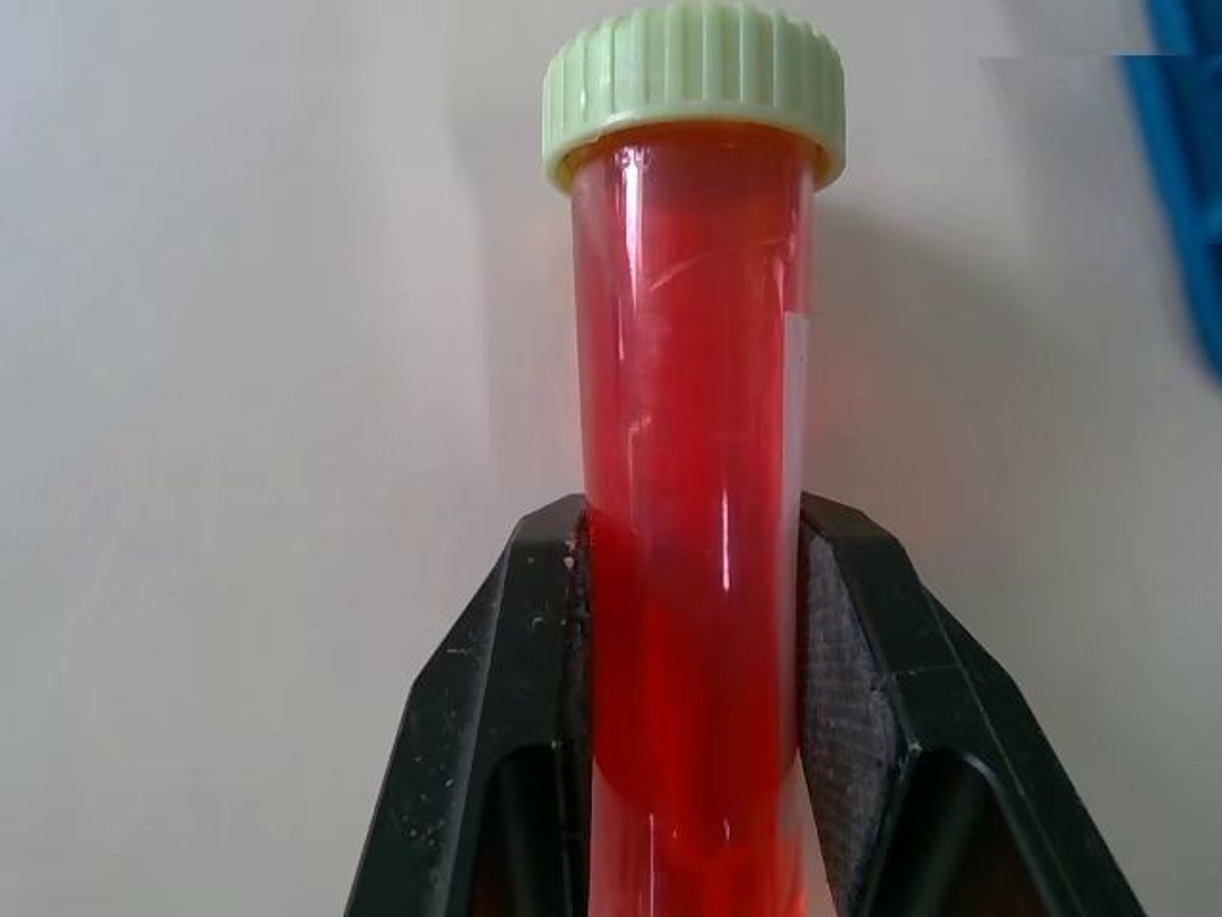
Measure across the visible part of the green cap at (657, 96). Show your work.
Actual size: about 3.3 cm
Edges: (544, 98), (842, 94)
Size in pixels = sqrt((842 - 544)^2 + (98 - 94)^2) = 298 px
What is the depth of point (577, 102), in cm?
8.1
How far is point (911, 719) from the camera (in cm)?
6.1
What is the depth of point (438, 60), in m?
0.109
